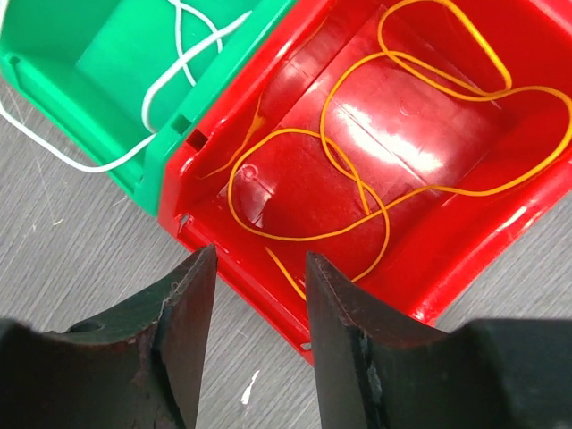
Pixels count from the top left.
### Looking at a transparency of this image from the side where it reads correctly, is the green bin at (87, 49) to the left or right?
left

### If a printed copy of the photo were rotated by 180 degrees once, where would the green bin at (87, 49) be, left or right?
right

